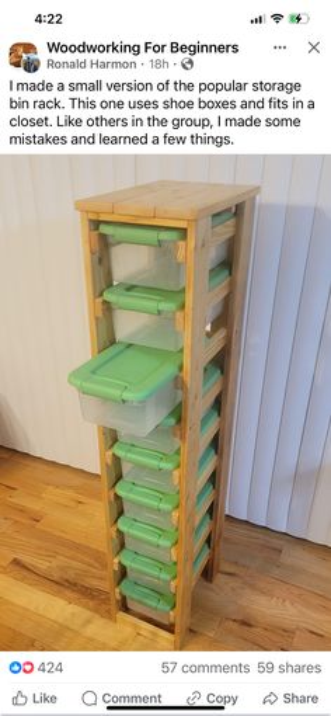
Longest visible extent of the wooden rack leg @ 191,413?
[1] 2.34 metres
[2] 3.46 metres
[3] 1.58 metres
[4] 1.07 metres

4

Determine the physical width of the wooden rack leg @ 191,413.
[1] 0.04 metres
[2] 0.06 metres

1

How far off is the green lid @ 126,372 from the clear plastic bin @ 152,254?
[1] 0.29 metres
[2] 0.20 metres

1

